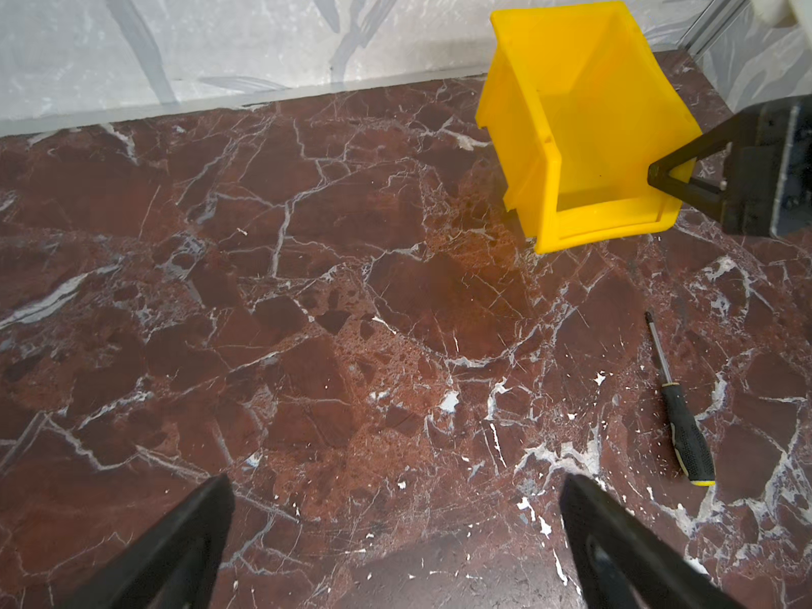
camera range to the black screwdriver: 0.305m
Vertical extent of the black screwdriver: 0.026m
